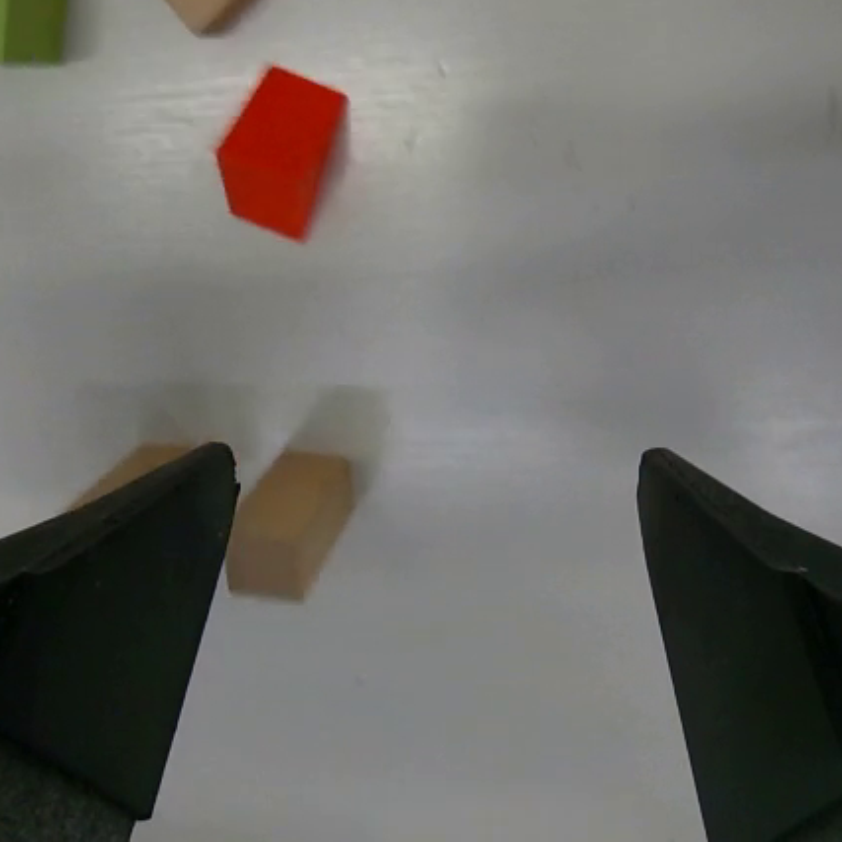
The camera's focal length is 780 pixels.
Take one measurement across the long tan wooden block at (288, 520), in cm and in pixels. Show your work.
True size ≈ 5.2 cm
Edge pixels: (252, 593), (321, 455)
Size in pixels = sqrt((321 - 252)^2 + (593 - 455)^2) = 154 px
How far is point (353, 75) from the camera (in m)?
0.223
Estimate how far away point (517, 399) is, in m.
0.252
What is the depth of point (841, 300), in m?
0.224
